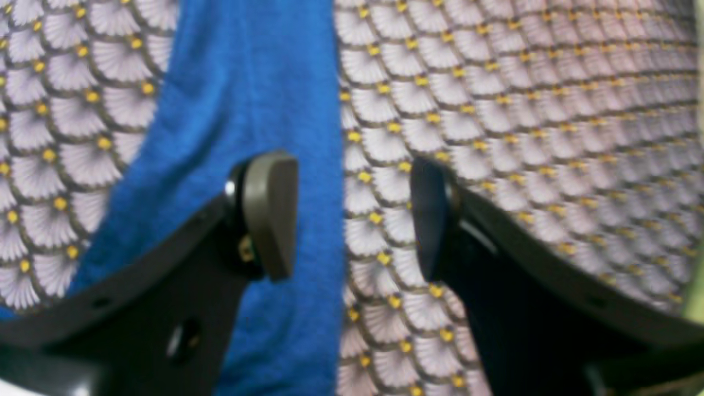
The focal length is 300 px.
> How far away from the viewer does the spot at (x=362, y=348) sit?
Approximately 18.2 centimeters.
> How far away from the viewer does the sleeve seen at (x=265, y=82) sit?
Approximately 18.7 centimeters.
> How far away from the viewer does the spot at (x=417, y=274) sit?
Approximately 19.1 centimeters.
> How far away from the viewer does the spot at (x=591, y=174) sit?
Approximately 22.5 centimeters.
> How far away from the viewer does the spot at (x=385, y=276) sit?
Approximately 18.8 centimeters.
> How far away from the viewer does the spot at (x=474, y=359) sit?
Approximately 19.3 centimeters.
